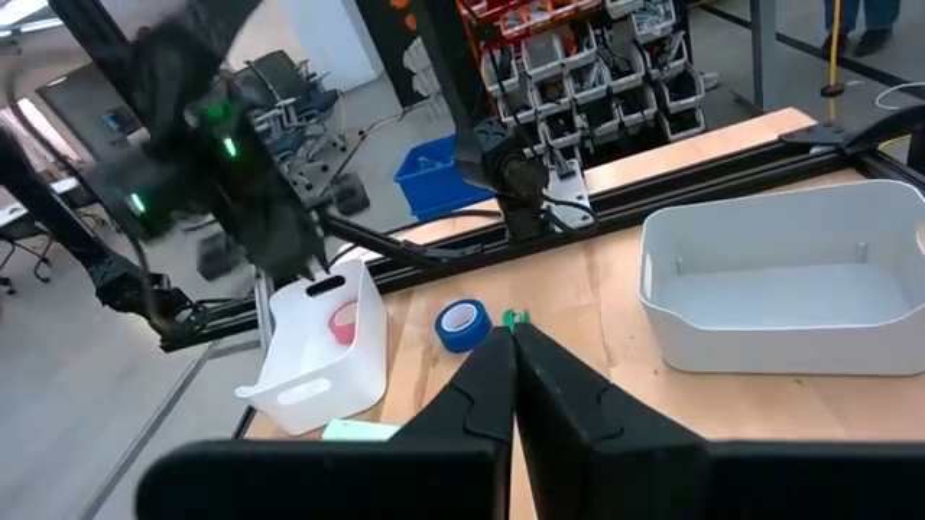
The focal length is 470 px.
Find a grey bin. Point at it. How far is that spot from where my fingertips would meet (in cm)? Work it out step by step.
Where the fingertips would meet: at (510, 342), depth ≈ 10.9 cm
Grey bin: at (782, 289), depth ≈ 41.1 cm
Forward = object depth - fingertip depth = 41.1 - 10.9 = 30.2 cm
Right of the fingertips ≈ 27.1 cm
Down from the fingertips ≈ 0.5 cm
Total distance = √(forward² + right² + down²) = √(30.2² + 27.1² + 0.5²) = 40.6 cm
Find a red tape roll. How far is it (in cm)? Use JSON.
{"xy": [343, 321], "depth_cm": 60.1}
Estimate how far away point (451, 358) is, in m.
0.511
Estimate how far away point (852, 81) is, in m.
2.251
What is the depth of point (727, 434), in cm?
33.7
